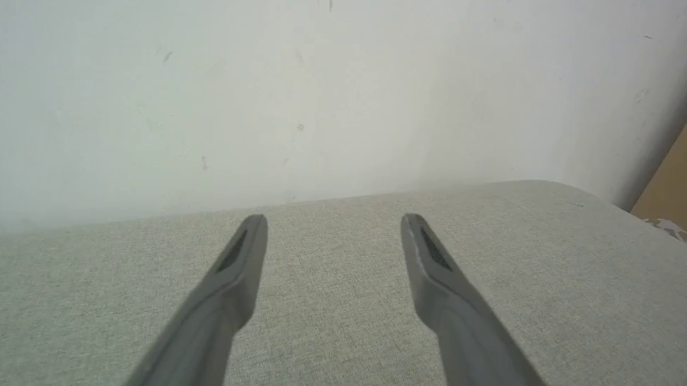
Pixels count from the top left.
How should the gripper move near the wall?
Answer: Slowly, without scraping it.
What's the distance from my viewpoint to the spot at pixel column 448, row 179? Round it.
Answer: 63 centimetres from the camera.
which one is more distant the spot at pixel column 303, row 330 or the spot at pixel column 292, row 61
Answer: The spot at pixel column 292, row 61 is the farther one.
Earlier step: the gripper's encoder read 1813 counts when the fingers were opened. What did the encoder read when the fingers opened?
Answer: 1813 counts
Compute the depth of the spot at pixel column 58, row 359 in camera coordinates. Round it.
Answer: 19 centimetres.
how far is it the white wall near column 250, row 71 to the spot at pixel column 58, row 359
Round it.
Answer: It comes to 32 centimetres.
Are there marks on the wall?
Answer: Yes, a few small marks.
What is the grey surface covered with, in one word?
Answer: Fabric
